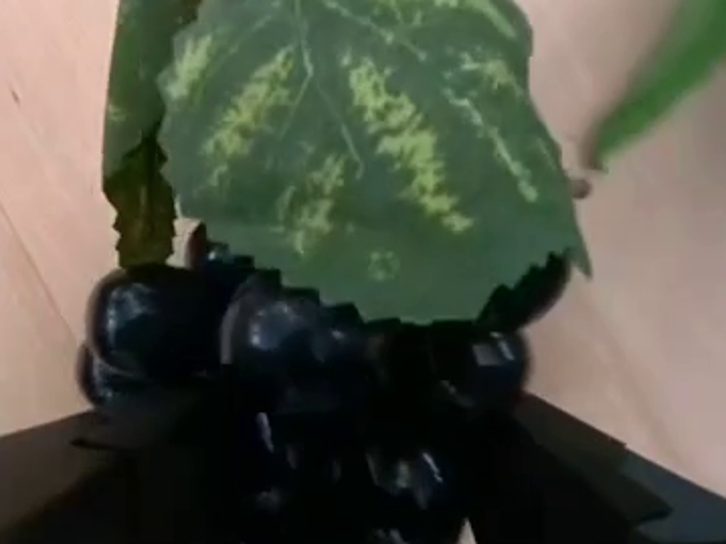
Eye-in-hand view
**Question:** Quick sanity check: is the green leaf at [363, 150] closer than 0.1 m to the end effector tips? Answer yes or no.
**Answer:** yes

